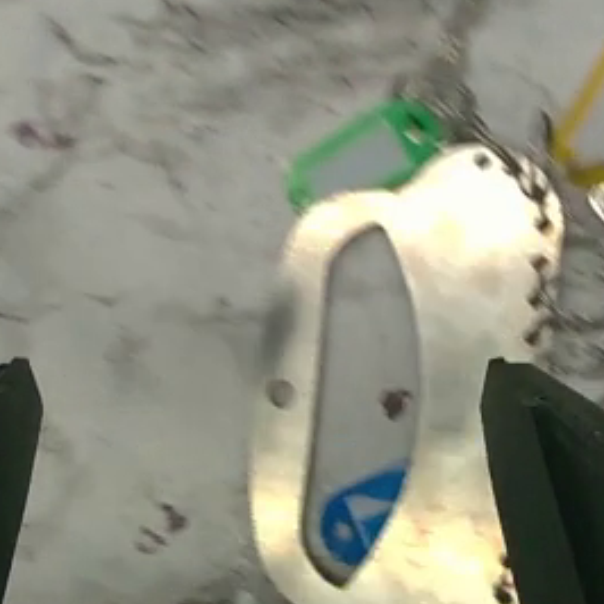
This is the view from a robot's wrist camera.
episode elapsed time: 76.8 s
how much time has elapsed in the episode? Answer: The episode has been running for 76.8 s.
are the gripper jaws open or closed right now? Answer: open, set wide apart
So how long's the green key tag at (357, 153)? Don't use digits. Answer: five centimetres
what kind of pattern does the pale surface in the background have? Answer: It has a marble-like pattern with grey veins and a few dark reddish-brown spots.
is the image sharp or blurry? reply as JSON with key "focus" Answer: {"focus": "blurry"}
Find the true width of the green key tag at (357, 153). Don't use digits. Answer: two centimetres
